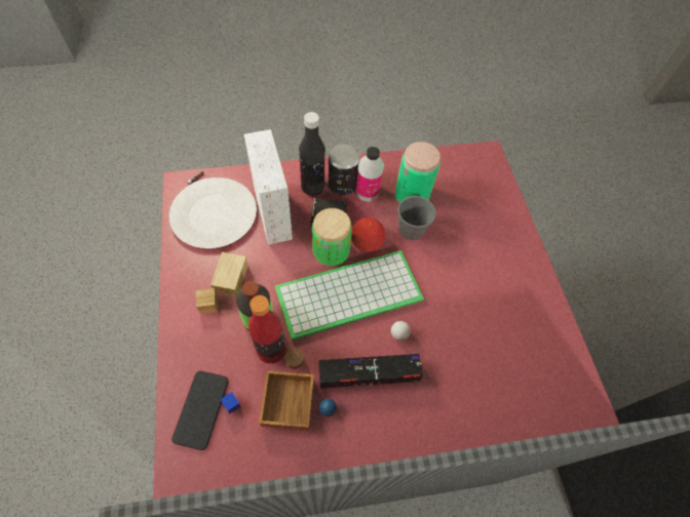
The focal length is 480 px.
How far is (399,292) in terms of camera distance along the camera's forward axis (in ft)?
3.48

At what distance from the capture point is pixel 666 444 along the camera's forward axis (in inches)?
46.21

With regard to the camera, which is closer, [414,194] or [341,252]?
[341,252]

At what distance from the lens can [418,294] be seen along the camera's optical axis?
1.06 meters

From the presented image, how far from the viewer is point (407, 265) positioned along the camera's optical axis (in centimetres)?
109.5

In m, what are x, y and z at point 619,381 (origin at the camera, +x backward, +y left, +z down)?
(-1.876, -1.057, 0.472)

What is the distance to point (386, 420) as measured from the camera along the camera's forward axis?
937 millimetres

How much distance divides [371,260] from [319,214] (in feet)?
0.54

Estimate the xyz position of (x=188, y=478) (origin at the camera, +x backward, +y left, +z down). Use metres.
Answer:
(-0.869, 0.284, 0.400)

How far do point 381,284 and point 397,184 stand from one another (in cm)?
26.1

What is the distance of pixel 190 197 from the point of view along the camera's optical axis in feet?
3.83

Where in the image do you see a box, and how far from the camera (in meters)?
(269, 186), 0.961 meters

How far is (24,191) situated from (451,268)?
205.8 centimetres

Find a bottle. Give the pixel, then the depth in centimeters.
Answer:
(370, 174), 110.8 centimeters

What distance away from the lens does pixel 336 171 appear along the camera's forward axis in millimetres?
1125

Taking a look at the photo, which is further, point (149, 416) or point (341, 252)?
point (149, 416)

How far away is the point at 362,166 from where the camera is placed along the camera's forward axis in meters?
1.11

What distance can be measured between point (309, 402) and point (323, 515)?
89.9 centimetres

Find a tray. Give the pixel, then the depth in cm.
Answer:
(286, 400), 94.3 cm

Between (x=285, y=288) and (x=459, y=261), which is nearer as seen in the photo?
(x=285, y=288)

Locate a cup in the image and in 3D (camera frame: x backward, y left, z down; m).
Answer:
(415,215), at (-1.160, -0.169, -0.103)
